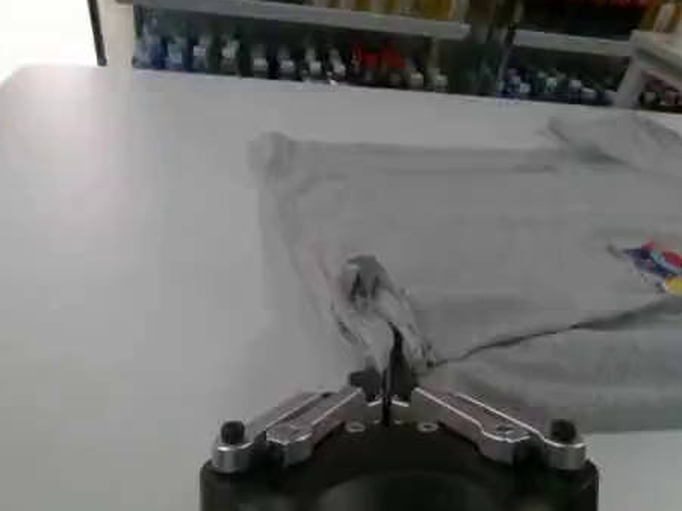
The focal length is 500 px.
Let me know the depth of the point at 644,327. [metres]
0.297 m
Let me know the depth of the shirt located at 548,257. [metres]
0.357 m
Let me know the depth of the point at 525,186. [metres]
0.449 m
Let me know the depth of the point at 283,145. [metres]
0.453 m
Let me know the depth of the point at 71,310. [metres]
0.278 m
